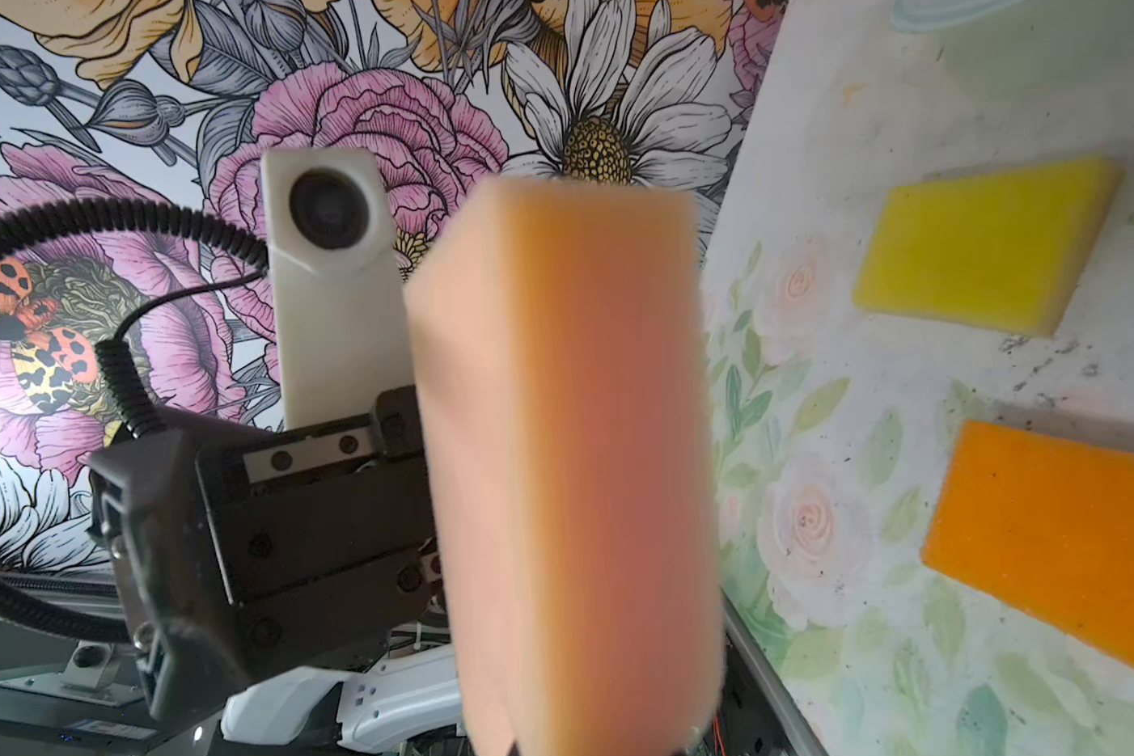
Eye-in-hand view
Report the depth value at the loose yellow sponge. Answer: 10.5 inches
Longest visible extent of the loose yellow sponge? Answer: 4.2 inches
